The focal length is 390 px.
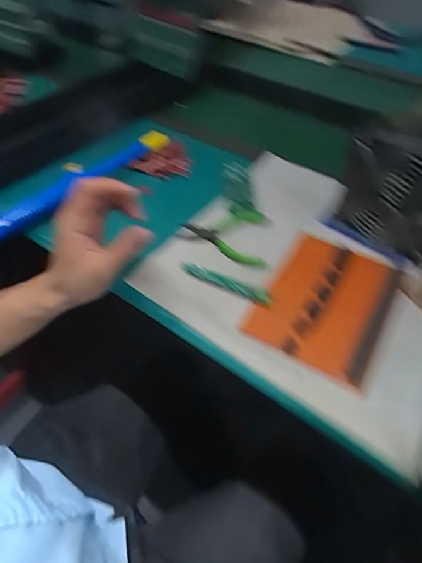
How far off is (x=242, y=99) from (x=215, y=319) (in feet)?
1.76

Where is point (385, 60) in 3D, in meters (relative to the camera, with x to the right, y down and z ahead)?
(0.371, -0.468, 0.818)

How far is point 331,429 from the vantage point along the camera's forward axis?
0.33 metres

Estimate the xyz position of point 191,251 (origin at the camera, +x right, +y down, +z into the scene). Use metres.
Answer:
(-0.023, -0.036, 0.466)

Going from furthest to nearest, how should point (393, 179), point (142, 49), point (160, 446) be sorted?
point (142, 49)
point (160, 446)
point (393, 179)

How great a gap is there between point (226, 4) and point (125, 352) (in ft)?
2.48

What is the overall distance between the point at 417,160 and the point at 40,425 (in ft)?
1.80

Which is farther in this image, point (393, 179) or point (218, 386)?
point (218, 386)

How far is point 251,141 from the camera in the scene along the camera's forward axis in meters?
0.66

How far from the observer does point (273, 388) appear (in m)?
0.36

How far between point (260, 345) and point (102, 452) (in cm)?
29.3

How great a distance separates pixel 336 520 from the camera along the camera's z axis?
1.844 ft

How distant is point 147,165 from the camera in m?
0.56

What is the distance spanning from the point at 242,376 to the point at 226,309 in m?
0.07

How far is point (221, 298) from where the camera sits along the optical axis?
0.42 m

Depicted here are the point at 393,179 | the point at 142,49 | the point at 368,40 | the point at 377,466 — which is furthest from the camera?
the point at 368,40

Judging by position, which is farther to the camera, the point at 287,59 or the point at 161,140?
the point at 287,59

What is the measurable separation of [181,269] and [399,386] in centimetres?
25.3

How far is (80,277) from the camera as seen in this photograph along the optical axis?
35.3 centimetres

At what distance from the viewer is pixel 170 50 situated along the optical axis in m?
0.70

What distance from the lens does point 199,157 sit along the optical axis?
57.7cm

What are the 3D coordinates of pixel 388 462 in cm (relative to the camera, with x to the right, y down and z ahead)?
(14.5, 14.8, 31.5)
